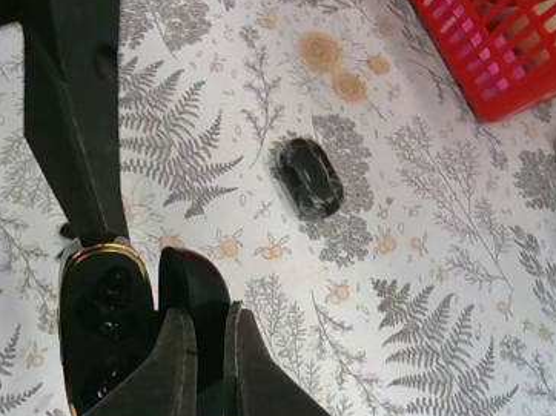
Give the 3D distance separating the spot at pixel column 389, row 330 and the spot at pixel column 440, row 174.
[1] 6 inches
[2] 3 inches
[1] 6 inches

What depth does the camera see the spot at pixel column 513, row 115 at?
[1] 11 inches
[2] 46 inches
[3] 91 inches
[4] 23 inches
[4] 23 inches

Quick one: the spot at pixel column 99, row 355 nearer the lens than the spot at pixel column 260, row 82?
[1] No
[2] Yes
[2] Yes

